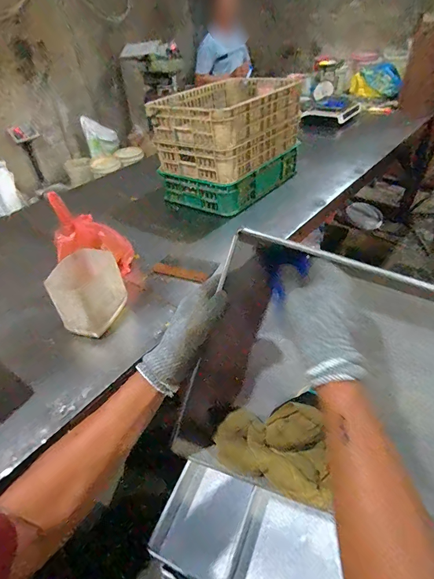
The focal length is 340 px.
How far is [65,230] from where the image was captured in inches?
40.21

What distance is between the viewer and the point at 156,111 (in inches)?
51.68

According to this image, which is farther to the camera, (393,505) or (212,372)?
(212,372)

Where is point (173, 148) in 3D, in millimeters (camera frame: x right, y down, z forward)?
(-177, -572, 1375)

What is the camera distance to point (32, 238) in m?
1.149

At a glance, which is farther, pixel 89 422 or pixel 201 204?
pixel 201 204

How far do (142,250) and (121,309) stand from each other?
1.313ft

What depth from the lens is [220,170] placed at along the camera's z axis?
1.309 meters

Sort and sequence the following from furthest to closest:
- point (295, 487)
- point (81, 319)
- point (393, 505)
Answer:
point (81, 319)
point (295, 487)
point (393, 505)

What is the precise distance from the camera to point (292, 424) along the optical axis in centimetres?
50.2

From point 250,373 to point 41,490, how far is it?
29.3 cm

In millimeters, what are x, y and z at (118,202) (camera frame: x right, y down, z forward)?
(-488, -428, 1676)

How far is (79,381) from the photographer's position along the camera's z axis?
34.53 inches

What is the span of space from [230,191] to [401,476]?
121.9cm

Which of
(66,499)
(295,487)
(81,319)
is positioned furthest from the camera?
(81,319)

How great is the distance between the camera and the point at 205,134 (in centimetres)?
123.7

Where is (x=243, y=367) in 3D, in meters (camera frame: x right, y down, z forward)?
(0.040, 0.117, 0.508)

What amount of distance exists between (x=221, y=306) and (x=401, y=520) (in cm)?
26.3

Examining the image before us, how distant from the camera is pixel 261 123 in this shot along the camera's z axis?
52.09 inches

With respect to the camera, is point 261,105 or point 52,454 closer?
point 52,454

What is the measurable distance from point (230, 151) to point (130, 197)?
572 millimetres

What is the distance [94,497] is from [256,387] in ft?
0.824

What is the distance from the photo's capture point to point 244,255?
46.3 cm
